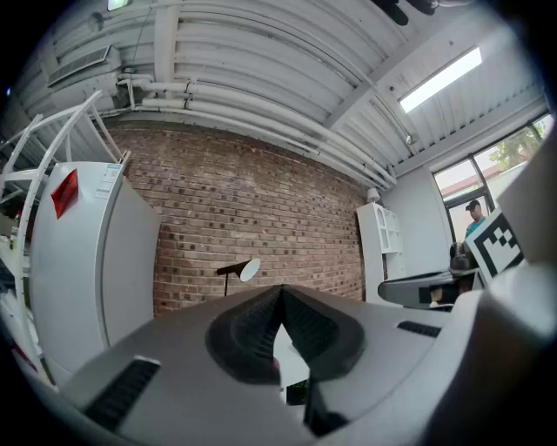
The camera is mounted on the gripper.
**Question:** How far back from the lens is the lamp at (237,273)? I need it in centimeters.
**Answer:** The camera is 66.2 cm from the lamp at (237,273).

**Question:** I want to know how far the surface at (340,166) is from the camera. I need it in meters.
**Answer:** 1.776 m or so.

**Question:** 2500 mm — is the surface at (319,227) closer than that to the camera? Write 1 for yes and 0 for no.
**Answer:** 1

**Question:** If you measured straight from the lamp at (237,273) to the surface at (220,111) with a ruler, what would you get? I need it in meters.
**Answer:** Roughly 1.304 m.

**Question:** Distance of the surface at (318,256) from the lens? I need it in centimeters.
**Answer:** It's roughly 126.5 cm from the lens.

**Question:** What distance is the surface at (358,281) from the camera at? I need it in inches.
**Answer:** Roughly 57.0 in.

